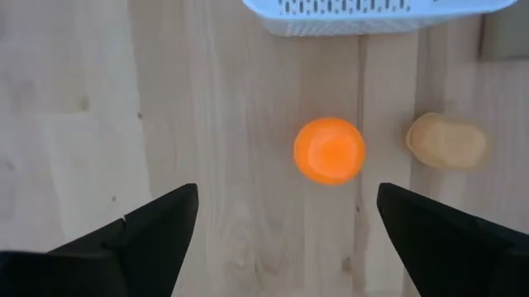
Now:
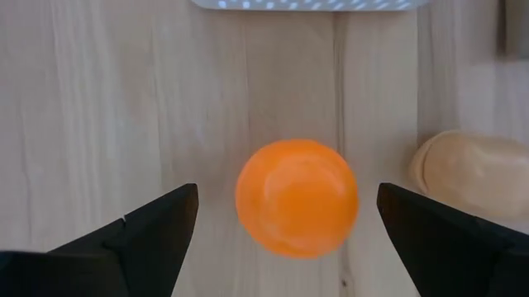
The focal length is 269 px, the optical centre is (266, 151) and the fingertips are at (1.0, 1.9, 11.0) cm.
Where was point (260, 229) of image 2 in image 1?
[308, 166]
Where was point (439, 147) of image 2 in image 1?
[421, 123]
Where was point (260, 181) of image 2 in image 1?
[309, 140]
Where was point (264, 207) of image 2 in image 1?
[309, 155]
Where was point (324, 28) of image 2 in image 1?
[352, 45]
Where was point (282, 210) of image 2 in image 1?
[320, 156]
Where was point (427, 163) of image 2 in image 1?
[414, 133]
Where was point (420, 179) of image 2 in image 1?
[410, 142]
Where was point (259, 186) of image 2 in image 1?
[308, 143]
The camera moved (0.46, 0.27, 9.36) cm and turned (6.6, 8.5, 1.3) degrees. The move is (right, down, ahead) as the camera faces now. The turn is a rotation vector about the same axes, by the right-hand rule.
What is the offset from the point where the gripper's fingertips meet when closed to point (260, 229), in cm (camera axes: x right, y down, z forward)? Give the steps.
In image 1: (308, 166)
Lens distortion: small
Without the rotation = (308, 166) rotated by (-6.6, -8.5, -1.3) degrees = (269, 197)
Disparity in y = 197 − 229 = -32 px
Pixels from centre = 197 − 151 = 46 px
Depth = (focal length × move down − pixels from centre × move ahead) ÷ disparity = (269 × 0.27 − 46 × 9.36) ÷ (-32) = (72.63 − 430.56) ÷ (-32) = -357.93 ÷ (-32) = 11.2 cm
Right of the camera = (x − centre x) × depth ÷ focal length = (260 − 266) × 11.2 ÷ 269 = -0.2 cm
Down from the camera = (y − centre y) × depth ÷ focal length = (229 − 151) × 11.2 ÷ 269 = 3.2 cm
Offset = (right, down, depth) − fingertips = (-0.2, 3.2, 11.2) − (1.0, 1.9, 11.0) = (-1.2, 1.3, 0.2) cm
Between the fingers? maybe
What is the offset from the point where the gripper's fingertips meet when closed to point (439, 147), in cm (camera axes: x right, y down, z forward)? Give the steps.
In image 1: (421, 123)
Lens distortion: small
Without the rotation = (421, 123) rotated by (-6.6, -8.5, -1.3) degrees = (371, 152)
Disparity in x = 371 − 439 = -68 px
Pixels from centre = 371 − 266 = 105 px
Depth = (focal length × move right − pixels from centre × move ahead) ÷ disparity = (269 × 0.46 − 105 × 9.36) ÷ (-68) = (123.74 − 982.8) ÷ (-68) = -859.06 ÷ (-68) = 12.6 cm
Right of the camera = (x − centre x) × depth ÷ focal length = (439 − 266) × 12.6 ÷ 269 = 8.1 cm
Down from the camera = (y − centre y) × depth ÷ focal length = (147 − 151) × 12.6 ÷ 269 = -0.2 cm
Offset = (right, down, depth) − fingertips = (8.1, -0.2, 12.6) − (1.0, 1.9, 11.0) = (7.1, -2.1, 1.6) cm
Between the fingers? no
